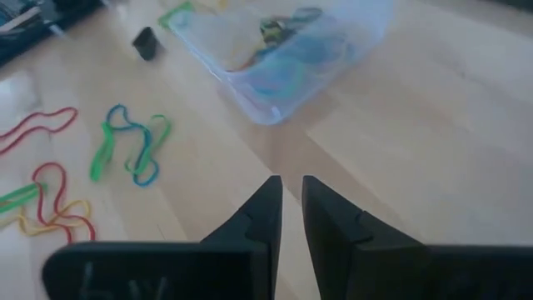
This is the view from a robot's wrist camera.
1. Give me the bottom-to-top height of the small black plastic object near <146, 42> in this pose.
~21 mm.
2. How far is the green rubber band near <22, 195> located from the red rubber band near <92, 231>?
~127 mm.
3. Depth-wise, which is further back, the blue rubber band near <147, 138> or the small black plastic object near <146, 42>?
The small black plastic object.
